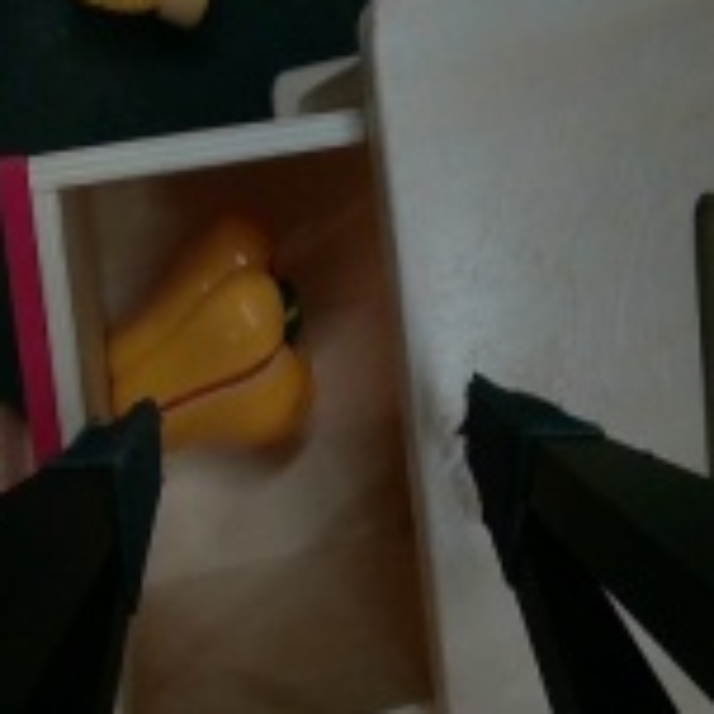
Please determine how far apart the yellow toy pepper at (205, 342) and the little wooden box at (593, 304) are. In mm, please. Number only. 101
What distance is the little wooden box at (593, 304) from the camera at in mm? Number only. 171
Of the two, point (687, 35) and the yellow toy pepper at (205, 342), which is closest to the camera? point (687, 35)
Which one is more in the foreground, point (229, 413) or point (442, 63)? point (442, 63)
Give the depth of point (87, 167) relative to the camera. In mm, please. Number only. 152
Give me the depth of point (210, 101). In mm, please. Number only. 235
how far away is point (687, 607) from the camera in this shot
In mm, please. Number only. 87
